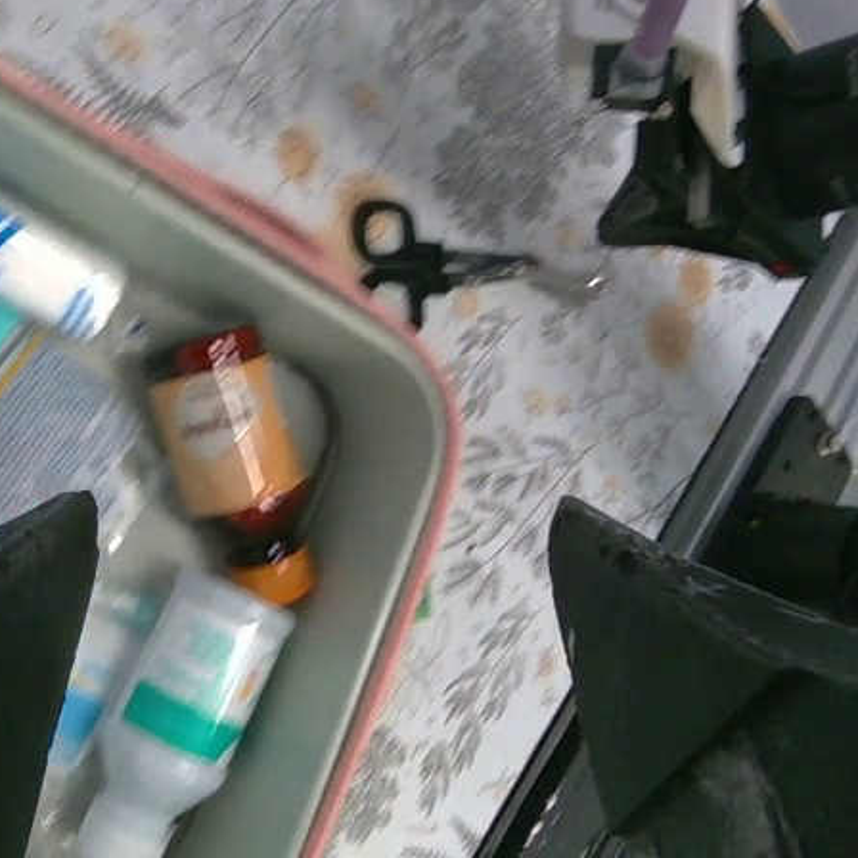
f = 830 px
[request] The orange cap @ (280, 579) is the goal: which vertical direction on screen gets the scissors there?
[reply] Down.
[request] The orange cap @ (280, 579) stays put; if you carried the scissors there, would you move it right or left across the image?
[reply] Left.
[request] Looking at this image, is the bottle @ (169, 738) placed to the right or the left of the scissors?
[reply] Left.
